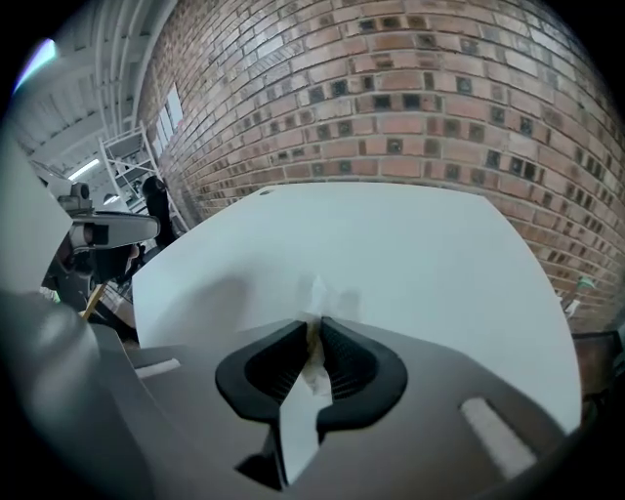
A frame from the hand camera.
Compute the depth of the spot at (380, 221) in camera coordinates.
9.2 inches
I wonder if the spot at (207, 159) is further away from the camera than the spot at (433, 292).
yes
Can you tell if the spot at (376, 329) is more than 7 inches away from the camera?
no
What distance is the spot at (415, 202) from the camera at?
10.7 inches
